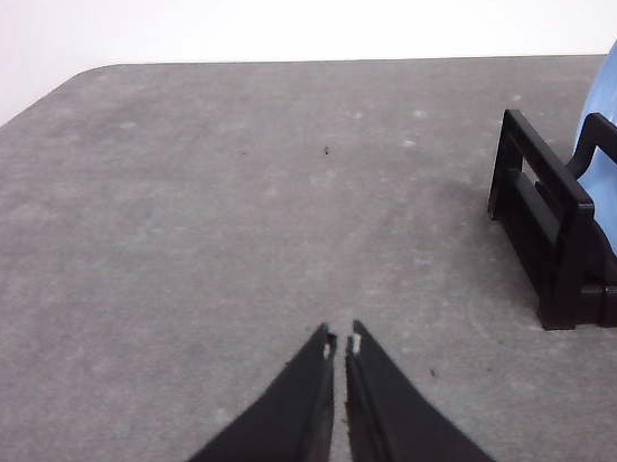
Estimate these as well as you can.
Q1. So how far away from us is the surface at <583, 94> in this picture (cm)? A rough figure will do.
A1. 54 centimetres

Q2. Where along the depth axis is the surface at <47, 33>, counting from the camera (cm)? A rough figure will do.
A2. 71 centimetres

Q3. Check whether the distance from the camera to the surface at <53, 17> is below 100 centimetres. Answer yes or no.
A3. Yes

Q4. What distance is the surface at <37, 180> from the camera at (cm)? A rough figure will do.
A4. 45 centimetres

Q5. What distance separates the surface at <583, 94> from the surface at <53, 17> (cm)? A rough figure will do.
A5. 68 centimetres

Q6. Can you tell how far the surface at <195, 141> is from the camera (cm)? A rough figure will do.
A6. 50 centimetres

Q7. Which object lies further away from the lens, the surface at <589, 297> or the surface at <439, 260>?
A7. The surface at <439, 260>

